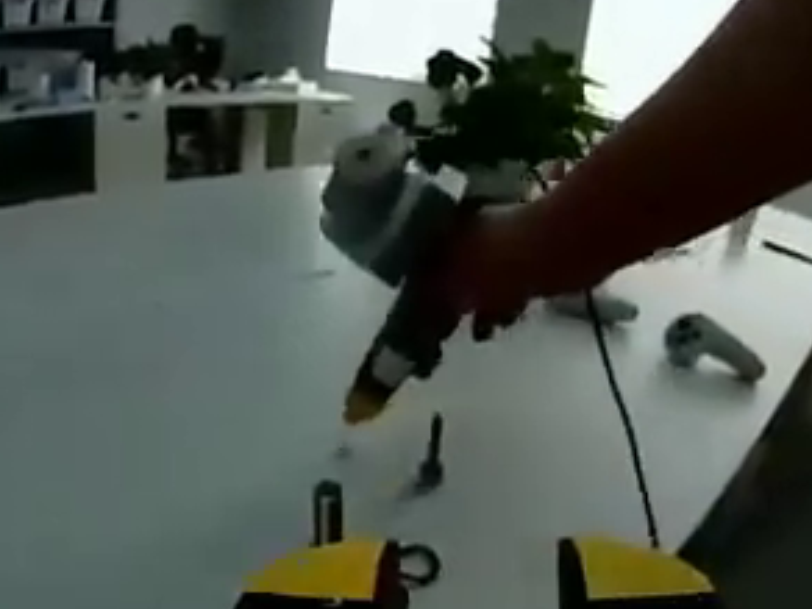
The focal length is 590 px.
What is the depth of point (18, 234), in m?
0.78
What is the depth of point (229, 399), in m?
0.49
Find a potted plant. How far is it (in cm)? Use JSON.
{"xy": [515, 115], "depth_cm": 109.2}
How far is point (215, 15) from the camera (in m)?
4.97
